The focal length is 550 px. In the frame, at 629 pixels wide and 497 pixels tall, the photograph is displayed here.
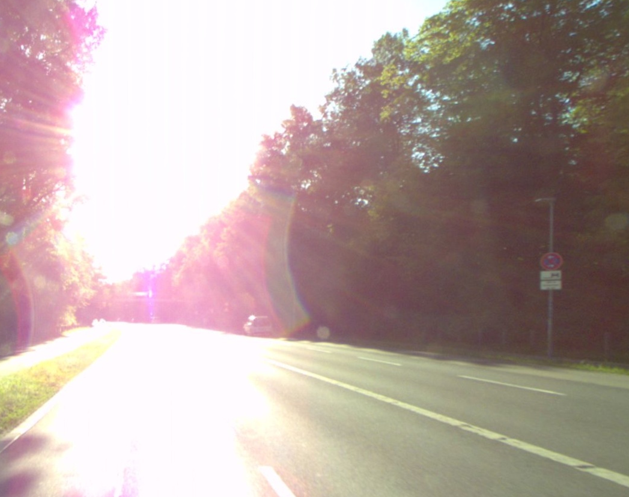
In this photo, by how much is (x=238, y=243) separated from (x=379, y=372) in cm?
4837

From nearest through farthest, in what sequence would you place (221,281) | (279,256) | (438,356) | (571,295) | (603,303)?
(438,356) → (603,303) → (571,295) → (279,256) → (221,281)

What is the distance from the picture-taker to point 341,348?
26.1m

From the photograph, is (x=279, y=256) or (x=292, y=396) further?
(x=279, y=256)

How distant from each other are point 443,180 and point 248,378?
1706 centimetres

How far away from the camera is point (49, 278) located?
3850cm

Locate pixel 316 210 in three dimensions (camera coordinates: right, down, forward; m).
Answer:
(-0.53, -2.95, 47.31)

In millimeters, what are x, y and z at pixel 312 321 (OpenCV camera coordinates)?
(-765, 6903, 53145)

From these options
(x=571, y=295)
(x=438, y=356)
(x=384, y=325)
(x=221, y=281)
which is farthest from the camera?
(x=221, y=281)

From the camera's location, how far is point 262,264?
5385cm

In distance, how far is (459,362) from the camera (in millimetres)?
19129

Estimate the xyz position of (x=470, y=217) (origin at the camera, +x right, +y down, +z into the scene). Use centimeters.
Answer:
(624, -116, 2765)

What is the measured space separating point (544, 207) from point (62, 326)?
42.4 metres

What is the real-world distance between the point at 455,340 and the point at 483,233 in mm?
6267

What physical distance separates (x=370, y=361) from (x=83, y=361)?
410 inches

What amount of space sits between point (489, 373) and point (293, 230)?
32.5 metres

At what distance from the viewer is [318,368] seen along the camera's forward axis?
17.2m

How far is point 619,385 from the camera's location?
13572 mm

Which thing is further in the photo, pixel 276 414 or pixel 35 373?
pixel 35 373

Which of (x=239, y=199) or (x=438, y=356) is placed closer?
(x=438, y=356)

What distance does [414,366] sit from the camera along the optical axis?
17831mm

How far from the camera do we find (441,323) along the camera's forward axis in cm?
3200

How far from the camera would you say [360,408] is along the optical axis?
10.2 meters
